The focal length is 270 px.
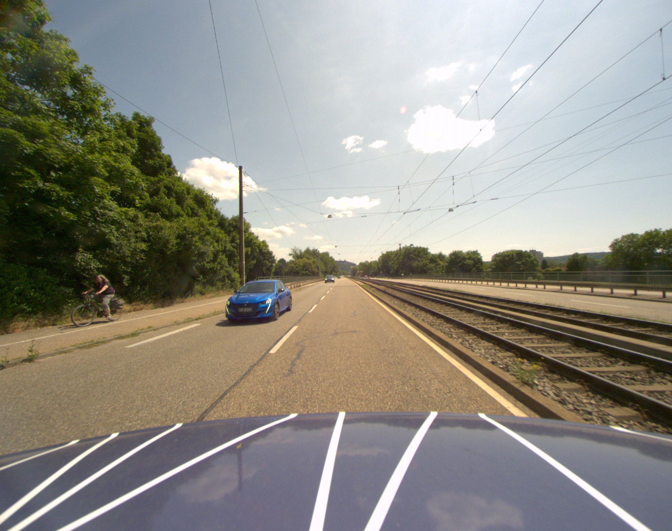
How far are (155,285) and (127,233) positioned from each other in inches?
128

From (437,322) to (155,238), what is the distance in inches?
533

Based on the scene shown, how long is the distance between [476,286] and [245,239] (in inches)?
1023

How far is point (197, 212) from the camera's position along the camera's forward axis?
779 inches

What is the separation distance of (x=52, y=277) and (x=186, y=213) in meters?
9.80

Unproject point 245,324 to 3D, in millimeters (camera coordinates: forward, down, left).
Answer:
(9927, 2157, 3301)

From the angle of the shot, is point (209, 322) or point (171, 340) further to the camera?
point (209, 322)

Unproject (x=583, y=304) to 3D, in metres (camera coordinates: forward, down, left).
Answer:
(13.39, 1.99, -12.56)

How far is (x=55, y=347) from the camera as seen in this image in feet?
22.5

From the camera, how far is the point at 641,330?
22.0ft

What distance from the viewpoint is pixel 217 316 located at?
11627 millimetres

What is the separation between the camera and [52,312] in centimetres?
943

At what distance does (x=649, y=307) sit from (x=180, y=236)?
23.3m

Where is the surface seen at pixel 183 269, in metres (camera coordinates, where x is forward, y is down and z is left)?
(17.25, 0.31, 9.52)

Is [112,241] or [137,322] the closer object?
[137,322]

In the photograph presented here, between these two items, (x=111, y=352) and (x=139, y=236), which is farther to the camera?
(x=139, y=236)

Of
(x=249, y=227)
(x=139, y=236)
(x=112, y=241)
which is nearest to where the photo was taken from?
(x=112, y=241)

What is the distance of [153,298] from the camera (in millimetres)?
14201

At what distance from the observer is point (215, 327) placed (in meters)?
9.32

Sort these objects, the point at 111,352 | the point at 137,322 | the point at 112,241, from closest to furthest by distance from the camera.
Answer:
the point at 111,352
the point at 137,322
the point at 112,241

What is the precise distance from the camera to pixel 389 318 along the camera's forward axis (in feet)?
32.0

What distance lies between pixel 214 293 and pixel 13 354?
562 inches

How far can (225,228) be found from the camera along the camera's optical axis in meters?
26.0
